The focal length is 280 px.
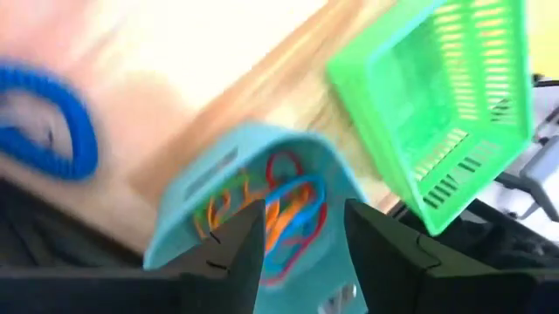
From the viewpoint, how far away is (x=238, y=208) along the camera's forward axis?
191 millimetres

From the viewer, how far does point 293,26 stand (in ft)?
0.540

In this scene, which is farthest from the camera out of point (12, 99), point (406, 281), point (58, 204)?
point (58, 204)

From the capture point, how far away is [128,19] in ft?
0.430

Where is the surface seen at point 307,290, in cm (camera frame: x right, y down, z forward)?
(2.0, 10.2, 21.9)

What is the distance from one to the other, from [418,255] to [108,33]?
0.501 feet

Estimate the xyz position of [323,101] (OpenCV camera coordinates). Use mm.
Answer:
(28, -40, 193)

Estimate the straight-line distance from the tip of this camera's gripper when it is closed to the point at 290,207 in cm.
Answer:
8.8

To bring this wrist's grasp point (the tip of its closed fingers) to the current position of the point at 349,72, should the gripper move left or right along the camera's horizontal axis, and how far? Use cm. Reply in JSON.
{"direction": "right", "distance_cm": 2.5}

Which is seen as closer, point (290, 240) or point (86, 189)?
point (86, 189)

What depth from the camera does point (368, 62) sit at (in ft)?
0.420

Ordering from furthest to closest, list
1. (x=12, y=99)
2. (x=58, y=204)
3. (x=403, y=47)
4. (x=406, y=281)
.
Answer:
1. (x=403, y=47)
2. (x=58, y=204)
3. (x=12, y=99)
4. (x=406, y=281)

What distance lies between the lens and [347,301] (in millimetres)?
207

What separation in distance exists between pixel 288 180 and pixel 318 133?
3.9 centimetres

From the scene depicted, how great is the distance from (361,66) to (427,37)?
11.7cm

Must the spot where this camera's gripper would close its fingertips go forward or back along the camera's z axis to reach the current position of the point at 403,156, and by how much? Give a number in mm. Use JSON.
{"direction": "forward", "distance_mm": 52}

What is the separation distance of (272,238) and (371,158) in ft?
0.347

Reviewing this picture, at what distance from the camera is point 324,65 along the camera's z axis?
7.20 inches

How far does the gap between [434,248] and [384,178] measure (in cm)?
17.0

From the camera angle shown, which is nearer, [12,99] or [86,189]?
[12,99]

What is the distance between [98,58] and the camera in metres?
0.132

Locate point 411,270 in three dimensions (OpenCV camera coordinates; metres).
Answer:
(0.029, 0.025, 0.063)

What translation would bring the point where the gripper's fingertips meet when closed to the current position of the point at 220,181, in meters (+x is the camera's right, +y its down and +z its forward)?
(-0.036, -0.010, 0.008)

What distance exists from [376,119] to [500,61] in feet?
0.366

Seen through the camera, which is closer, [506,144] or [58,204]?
[58,204]

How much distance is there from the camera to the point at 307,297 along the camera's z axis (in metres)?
0.214

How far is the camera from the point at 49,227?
0.133 metres
